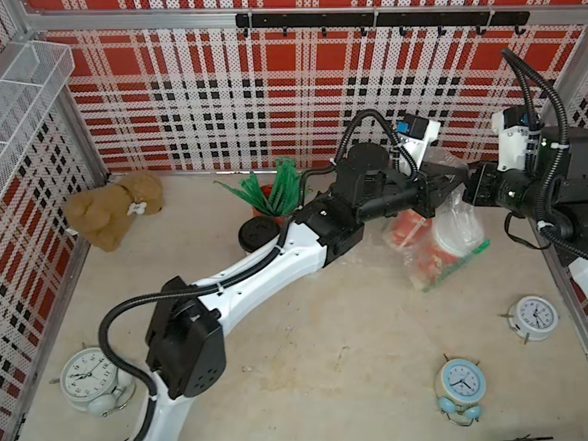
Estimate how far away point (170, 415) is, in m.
0.57
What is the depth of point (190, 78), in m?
1.05
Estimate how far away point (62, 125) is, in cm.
109.1
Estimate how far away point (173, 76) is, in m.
1.04
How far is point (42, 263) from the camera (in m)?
1.00
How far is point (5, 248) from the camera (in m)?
0.86
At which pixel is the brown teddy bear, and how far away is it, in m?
(102, 214), 0.985 m
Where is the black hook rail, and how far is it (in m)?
(479, 19), 0.893 m
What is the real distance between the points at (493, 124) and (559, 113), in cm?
14.7
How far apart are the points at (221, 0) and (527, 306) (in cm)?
89.7
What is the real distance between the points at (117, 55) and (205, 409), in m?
0.78
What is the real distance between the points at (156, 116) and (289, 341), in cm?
65.6
